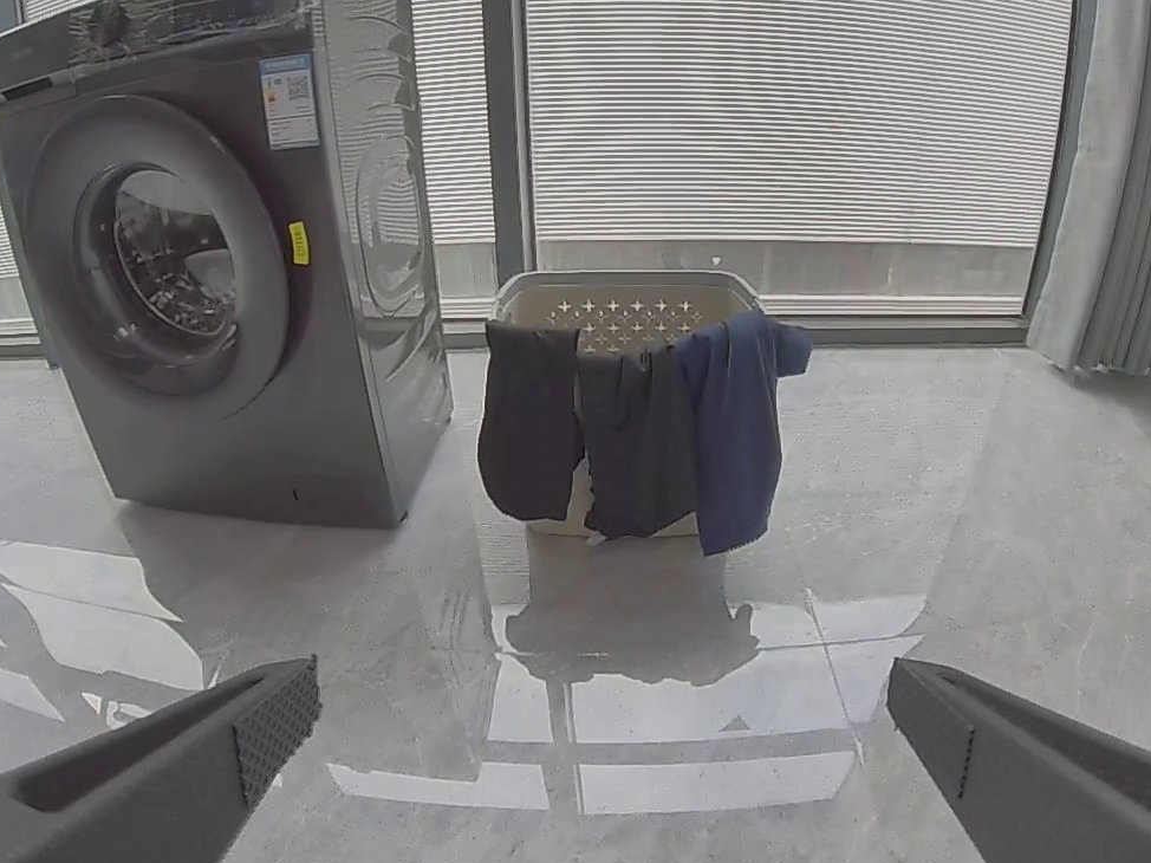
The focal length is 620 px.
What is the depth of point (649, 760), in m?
0.598
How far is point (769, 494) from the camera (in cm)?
78.9
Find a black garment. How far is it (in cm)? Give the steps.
Location: (527, 449)
Edges: (527, 519), (537, 330)
Span in the image = √((537 - 527)² + (519 - 330)²) = 189 px
Physical span ≈ 25.1 cm
Depth = focal length · physical span / span in the image = 620 · 25.1 / 189 = 82.3 cm
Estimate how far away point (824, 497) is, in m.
1.002
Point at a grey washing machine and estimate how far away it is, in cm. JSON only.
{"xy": [203, 141], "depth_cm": 67.4}
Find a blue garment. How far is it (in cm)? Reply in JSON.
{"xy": [732, 368], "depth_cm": 74.7}
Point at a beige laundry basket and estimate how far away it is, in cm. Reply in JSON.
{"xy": [622, 311], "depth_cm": 101.8}
